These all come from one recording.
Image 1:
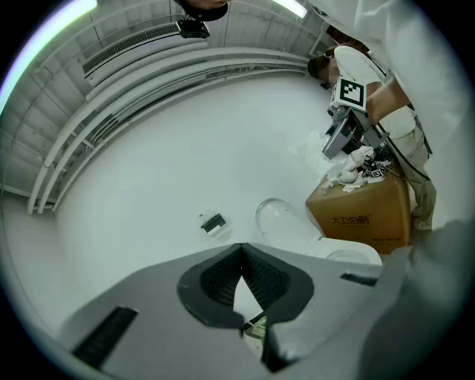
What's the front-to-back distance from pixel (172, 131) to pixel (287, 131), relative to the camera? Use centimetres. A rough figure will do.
About 26 centimeters
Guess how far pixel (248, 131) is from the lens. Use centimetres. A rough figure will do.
About 114 centimeters
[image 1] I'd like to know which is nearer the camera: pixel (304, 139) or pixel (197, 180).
Pixel (197, 180)
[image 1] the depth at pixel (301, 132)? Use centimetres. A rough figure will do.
About 131 centimeters
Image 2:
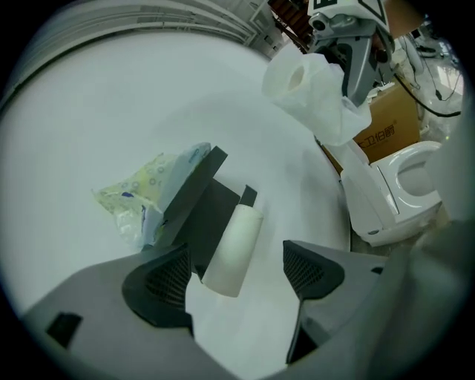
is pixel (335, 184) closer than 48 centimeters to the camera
No
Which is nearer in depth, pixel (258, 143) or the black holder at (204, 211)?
The black holder at (204, 211)
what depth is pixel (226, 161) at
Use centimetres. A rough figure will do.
About 25 centimeters
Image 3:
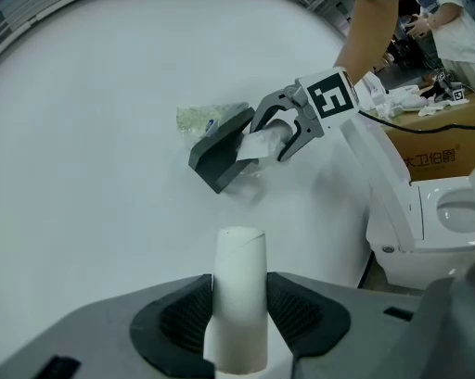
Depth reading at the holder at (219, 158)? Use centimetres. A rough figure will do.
About 34 centimeters
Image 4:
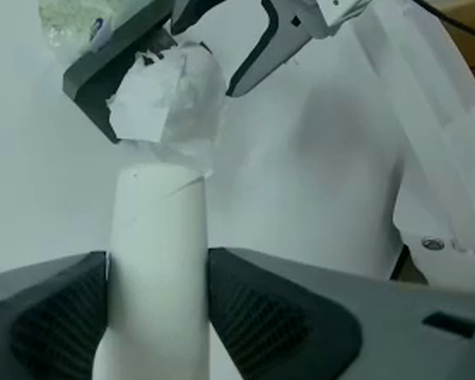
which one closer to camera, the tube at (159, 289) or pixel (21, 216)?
The tube at (159, 289)
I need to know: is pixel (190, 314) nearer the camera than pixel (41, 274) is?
No
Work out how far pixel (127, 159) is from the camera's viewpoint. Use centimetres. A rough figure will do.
About 32 centimeters
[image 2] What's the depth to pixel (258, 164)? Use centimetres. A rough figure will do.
About 30 centimeters
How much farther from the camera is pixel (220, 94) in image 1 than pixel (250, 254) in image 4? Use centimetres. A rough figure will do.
114 centimeters
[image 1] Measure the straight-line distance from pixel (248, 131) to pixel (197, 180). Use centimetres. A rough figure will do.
About 76 centimeters
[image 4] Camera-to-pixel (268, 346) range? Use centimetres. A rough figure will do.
About 8 centimeters
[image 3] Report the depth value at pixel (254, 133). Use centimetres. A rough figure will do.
About 27 centimeters
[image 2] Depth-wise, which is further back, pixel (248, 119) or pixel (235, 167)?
Pixel (248, 119)
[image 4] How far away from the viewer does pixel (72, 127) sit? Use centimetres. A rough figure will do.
About 27 centimeters
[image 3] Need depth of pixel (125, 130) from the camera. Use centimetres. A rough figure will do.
About 26 centimeters
